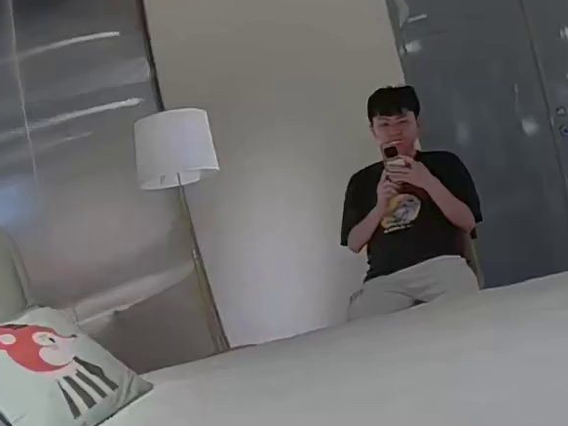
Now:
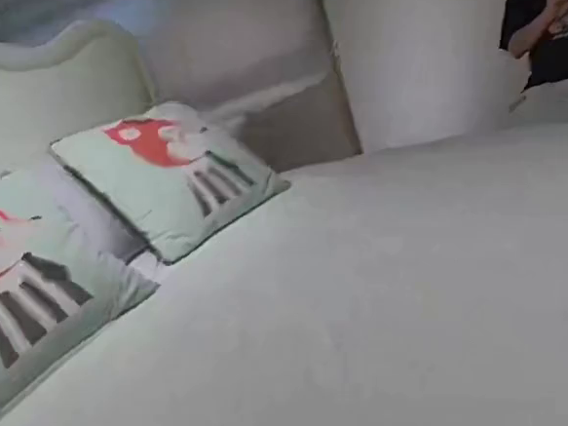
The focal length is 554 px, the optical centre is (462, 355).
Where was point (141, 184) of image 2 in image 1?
[18, 387]
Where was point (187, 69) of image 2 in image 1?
[59, 257]
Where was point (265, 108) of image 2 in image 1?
[132, 305]
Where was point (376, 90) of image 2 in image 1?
[237, 284]
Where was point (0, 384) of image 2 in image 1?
out of view
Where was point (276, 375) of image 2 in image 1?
out of view
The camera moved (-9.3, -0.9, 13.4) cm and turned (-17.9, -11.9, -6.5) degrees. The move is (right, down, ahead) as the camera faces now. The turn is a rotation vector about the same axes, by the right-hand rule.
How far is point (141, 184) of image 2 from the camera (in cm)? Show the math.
Match in image 1: (18, 387)
Lens distortion: too large to triangulate
Estimated depth ≈ 97.6 cm
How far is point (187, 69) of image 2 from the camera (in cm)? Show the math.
Match in image 1: (59, 257)
Lens distortion: too large to triangulate
Estimated depth ≈ 166.5 cm
